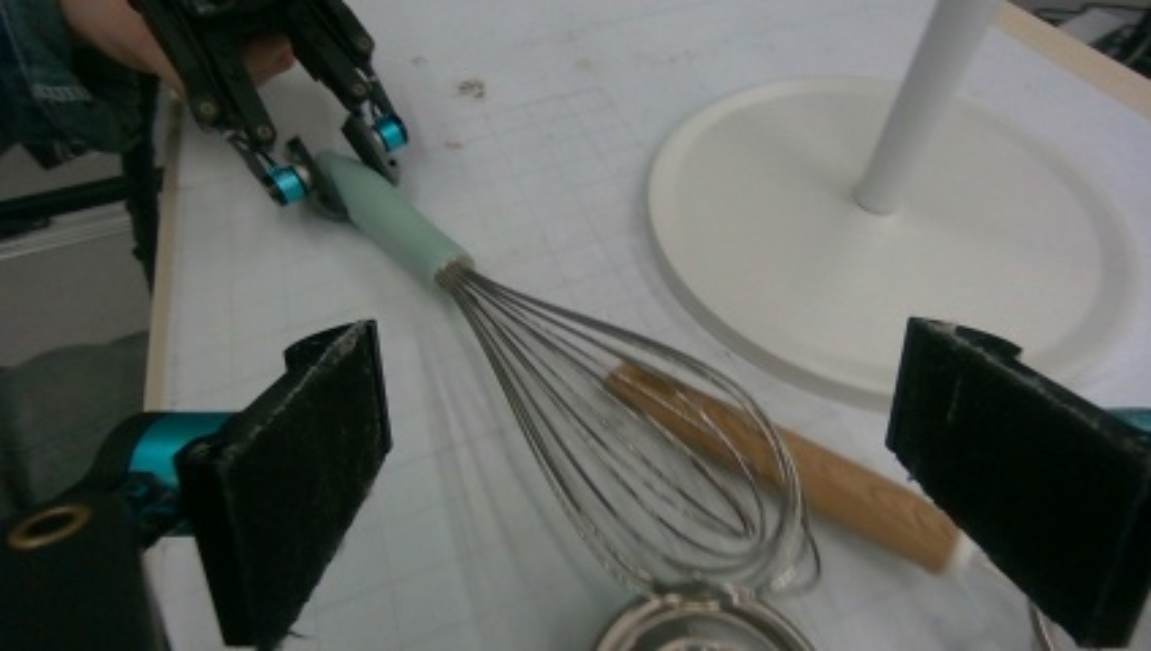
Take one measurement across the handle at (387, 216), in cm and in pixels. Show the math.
Actual size ≈ 2.3 cm
Endpoints: (369, 237), (404, 199)
Size in the image = √((404 − 369)² + (237 − 199)²) = 52 px
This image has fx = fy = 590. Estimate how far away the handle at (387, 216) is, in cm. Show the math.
Distance = focal length × actual size ÷ size in the image = 590 × 2.3 ÷ 52 = 26.1 cm
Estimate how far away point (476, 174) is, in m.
0.308
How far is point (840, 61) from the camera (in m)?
0.360
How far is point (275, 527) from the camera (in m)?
0.066
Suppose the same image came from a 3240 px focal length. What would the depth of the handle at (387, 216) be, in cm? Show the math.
Distance = focal length × actual size ÷ size in the image = 3240 × 2.3 ÷ 52 = 143.3 cm
